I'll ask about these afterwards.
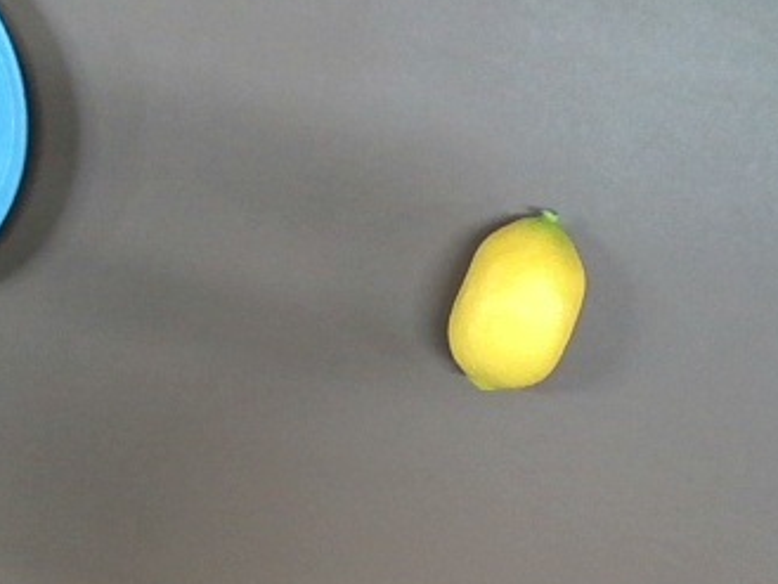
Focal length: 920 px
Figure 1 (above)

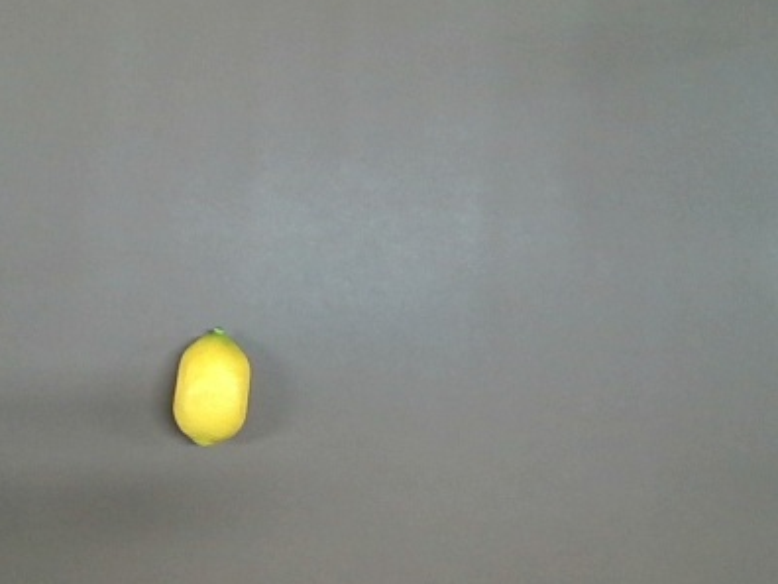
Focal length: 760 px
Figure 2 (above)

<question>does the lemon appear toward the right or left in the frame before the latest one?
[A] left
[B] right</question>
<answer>B</answer>
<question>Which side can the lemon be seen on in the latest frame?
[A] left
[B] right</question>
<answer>A</answer>
